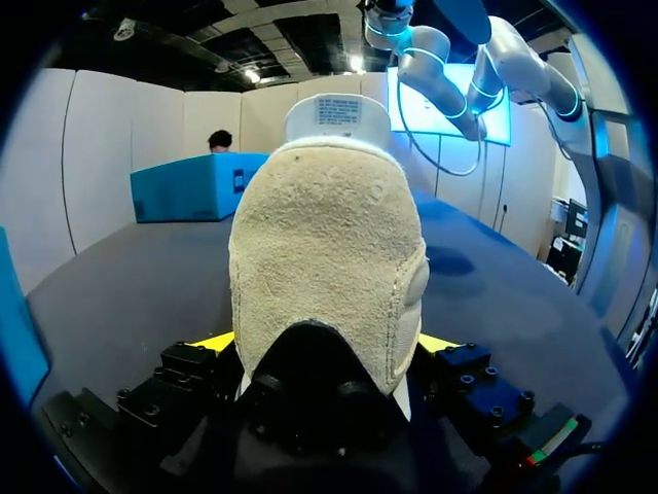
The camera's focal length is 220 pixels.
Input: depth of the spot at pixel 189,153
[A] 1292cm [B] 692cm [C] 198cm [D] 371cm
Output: C
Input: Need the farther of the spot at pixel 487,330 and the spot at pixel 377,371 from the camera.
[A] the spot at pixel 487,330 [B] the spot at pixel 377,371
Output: A
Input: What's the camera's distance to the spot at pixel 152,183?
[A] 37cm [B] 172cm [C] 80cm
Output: A
